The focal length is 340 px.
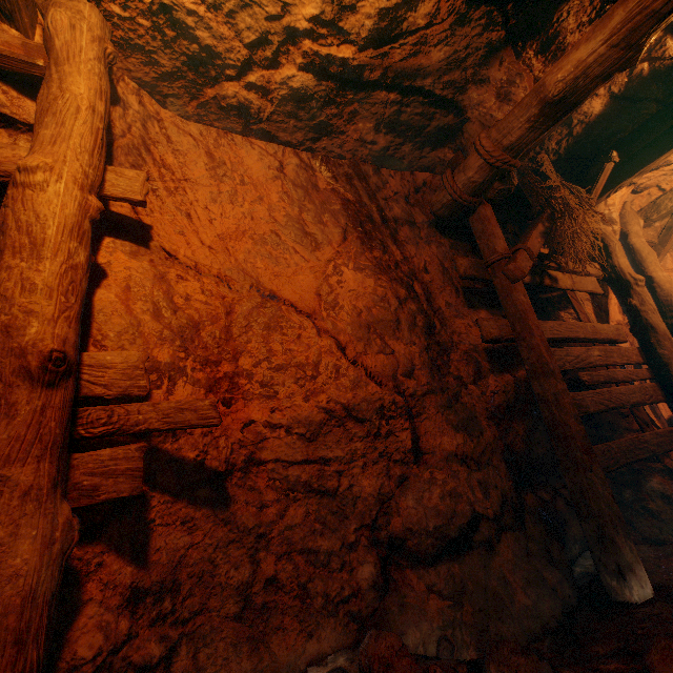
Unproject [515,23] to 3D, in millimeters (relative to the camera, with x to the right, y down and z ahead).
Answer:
(1495, -2609, 2807)

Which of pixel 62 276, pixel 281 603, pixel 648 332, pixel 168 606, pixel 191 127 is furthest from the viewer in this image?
pixel 648 332

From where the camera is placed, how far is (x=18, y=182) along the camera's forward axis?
1626 mm

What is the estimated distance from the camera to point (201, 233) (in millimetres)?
2916

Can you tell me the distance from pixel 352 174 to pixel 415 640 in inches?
168

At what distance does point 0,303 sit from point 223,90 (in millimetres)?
2616

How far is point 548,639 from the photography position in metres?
2.29

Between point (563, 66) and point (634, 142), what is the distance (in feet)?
8.04

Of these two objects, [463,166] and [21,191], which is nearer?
[21,191]

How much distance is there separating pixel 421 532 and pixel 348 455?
81 cm

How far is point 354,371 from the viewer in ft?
8.95

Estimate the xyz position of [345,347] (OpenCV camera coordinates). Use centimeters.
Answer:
(7, 9, 280)

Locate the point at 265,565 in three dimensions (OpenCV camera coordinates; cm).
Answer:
(-46, 149, 219)

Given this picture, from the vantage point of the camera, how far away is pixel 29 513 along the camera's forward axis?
48.7 inches

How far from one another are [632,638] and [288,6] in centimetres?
482

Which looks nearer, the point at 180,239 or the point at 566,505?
the point at 180,239

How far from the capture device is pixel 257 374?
255 centimetres

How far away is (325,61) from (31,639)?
12.7 ft

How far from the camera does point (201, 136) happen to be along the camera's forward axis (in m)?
3.23

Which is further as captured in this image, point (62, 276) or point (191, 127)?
point (191, 127)

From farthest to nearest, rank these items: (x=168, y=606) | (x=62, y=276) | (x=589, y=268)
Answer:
1. (x=589, y=268)
2. (x=168, y=606)
3. (x=62, y=276)

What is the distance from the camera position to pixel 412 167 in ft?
13.9

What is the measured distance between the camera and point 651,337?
433cm
